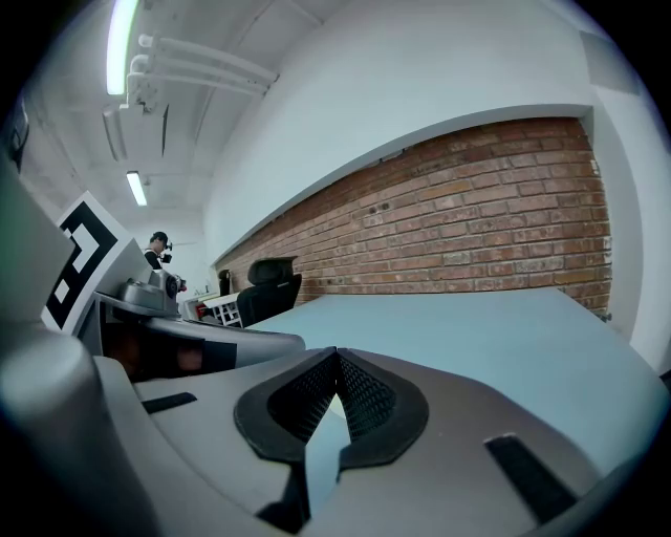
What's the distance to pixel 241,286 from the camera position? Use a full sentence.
The z-distance from the camera to pixel 241,286 is 2222 millimetres.
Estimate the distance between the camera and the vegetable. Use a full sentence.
I can't see the vegetable here.
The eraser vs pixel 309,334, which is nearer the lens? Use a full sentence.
I can't see the eraser here.
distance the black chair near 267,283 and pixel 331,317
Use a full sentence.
The black chair near 267,283 and pixel 331,317 sit about 419 millimetres from each other.
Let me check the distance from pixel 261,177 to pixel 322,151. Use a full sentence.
Going straight from pixel 261,177 to pixel 322,151 covers 706 millimetres.
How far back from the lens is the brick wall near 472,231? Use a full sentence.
The image puts the brick wall near 472,231 at a depth of 500 millimetres.
